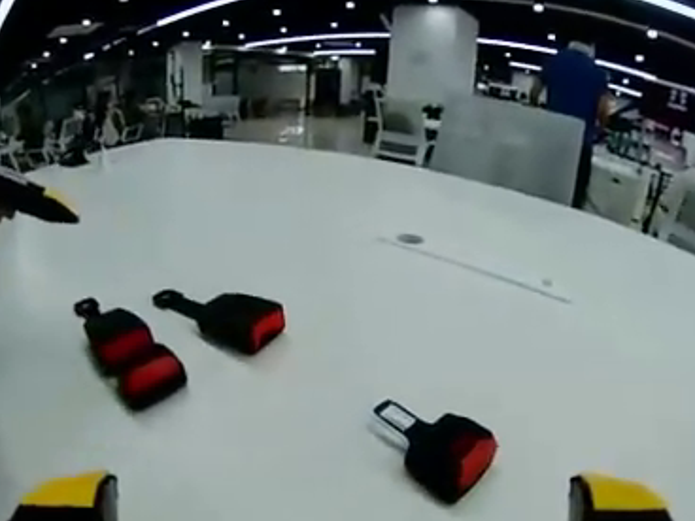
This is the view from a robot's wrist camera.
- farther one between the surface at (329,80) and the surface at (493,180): the surface at (329,80)
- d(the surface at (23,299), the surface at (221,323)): 0.299 m
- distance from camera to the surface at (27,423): 0.213 m
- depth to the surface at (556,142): 1.005 m
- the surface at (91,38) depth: 4.804 m
